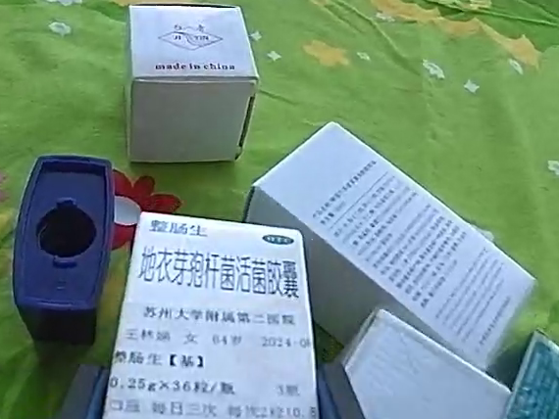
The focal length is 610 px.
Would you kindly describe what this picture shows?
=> Several white boxes, one with a printed medicine label at the front, and a dark blue object with a round hole are spread out on patterned fabric.
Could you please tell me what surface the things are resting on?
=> A green floral cloth
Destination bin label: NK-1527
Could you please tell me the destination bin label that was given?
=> NK-1527
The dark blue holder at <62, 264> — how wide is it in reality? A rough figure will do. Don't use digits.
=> One inch.
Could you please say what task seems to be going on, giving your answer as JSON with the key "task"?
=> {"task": "picking up or handling a labelled medicine box"}
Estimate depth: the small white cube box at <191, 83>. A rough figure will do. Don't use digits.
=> Seven inches.
